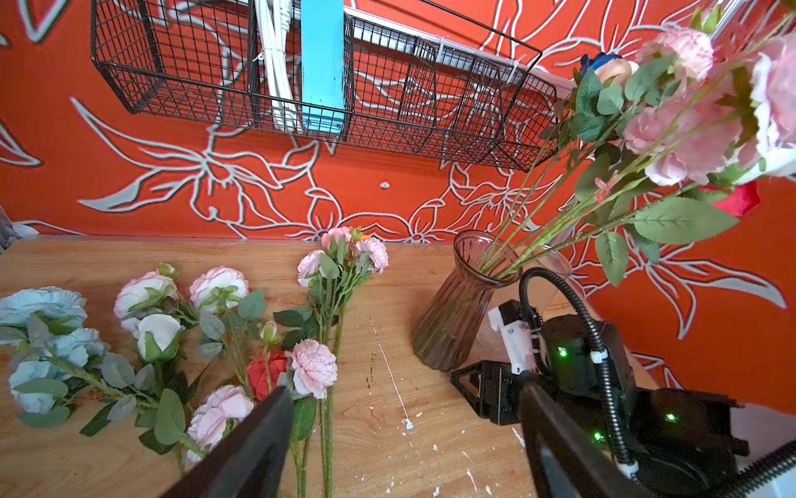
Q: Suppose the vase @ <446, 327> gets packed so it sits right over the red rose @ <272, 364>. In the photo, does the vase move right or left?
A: left
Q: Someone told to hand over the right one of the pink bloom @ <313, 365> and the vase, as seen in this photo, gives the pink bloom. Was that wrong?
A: yes
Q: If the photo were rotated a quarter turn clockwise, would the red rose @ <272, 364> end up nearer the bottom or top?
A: top
